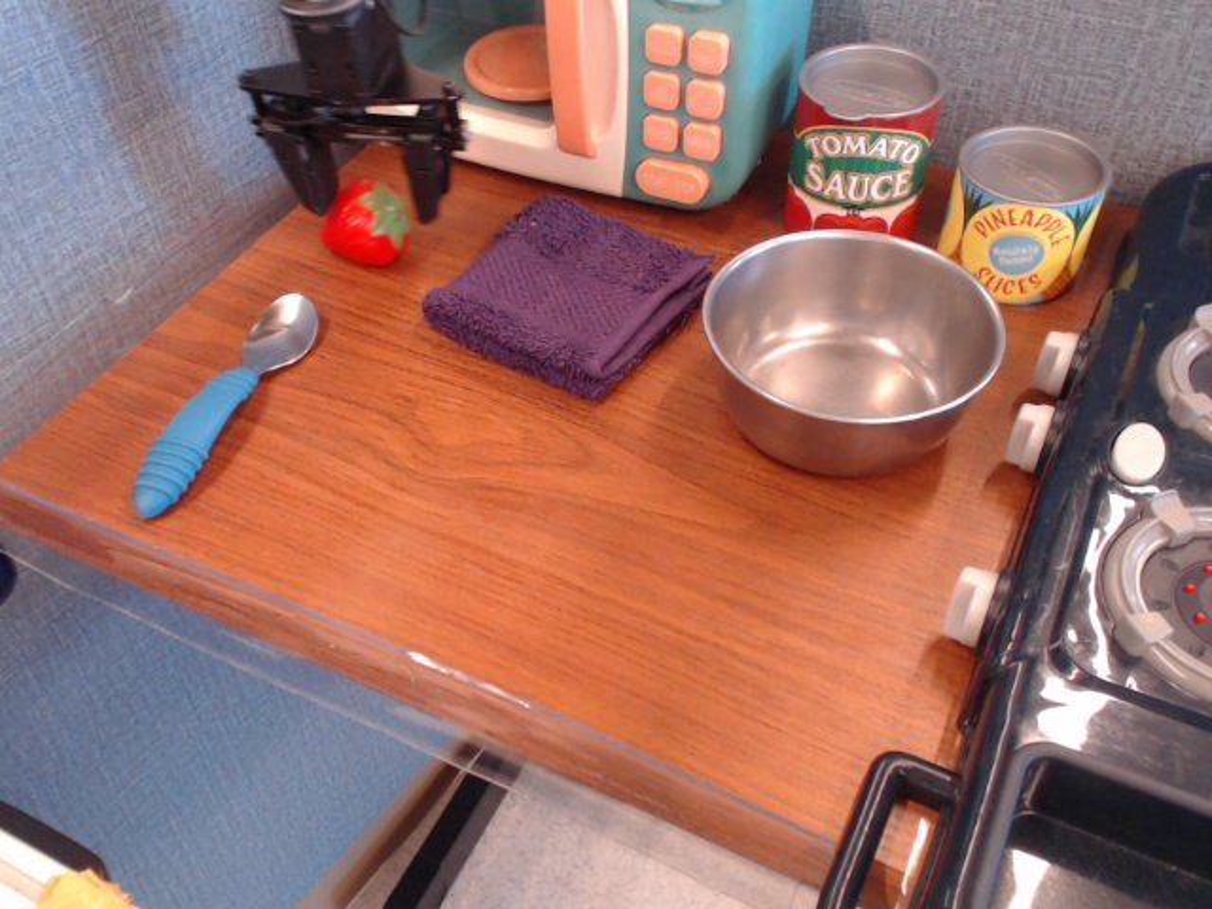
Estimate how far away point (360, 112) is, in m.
0.520
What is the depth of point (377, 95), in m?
0.496
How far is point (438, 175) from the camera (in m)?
0.516
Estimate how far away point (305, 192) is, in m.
0.540
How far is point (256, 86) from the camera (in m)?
0.506
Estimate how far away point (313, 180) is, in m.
0.539
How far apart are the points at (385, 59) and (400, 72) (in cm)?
0.8
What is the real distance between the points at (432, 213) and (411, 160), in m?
0.031
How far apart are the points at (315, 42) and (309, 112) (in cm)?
5.1
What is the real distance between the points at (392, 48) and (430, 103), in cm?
3.9
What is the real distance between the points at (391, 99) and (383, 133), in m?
0.023
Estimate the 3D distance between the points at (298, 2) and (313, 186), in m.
0.097
